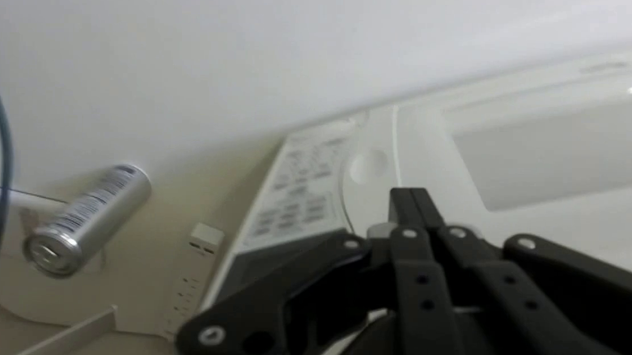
what depth is the door at (565,155) at
Use meters.
=> ~0.431 metres
I'd like to know which is nearer the camera: point (429,251) or point (566,84).
=> point (429,251)
Is point (105,174) in excess of 0.37 metres from the lens?
=> yes
Is distance camera to point (176,310) smaller than 1 metre?
=> yes
Along the viewing direction, how far away is point (447,230)? Use meters.
=> ~0.129 metres
Is point (506,263) nearer the camera than point (11,0), or is it the reverse?
=> point (506,263)
